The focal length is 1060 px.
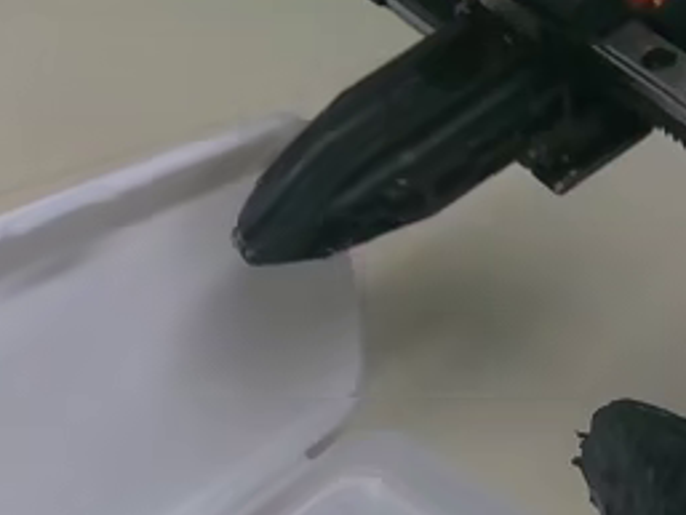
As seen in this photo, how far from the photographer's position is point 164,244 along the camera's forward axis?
231 mm

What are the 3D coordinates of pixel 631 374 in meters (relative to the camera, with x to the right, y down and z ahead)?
(0.099, 0.042, 0.387)

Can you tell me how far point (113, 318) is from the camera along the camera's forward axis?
224 mm

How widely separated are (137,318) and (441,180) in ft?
0.24

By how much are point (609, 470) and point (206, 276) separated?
15.3 cm

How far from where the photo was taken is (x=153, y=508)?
9.71 inches

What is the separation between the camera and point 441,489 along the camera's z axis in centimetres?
30.3

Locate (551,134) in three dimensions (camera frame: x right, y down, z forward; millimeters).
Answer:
(46, -27, 256)

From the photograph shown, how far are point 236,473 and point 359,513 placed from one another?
39 mm

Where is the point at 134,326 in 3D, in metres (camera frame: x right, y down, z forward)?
(-0.046, 0.015, 0.230)

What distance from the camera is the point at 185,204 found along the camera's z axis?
9.20 inches

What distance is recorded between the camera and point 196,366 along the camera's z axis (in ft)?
0.82

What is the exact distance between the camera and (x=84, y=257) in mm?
214

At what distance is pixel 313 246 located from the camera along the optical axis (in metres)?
0.24

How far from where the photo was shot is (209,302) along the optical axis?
0.25 metres
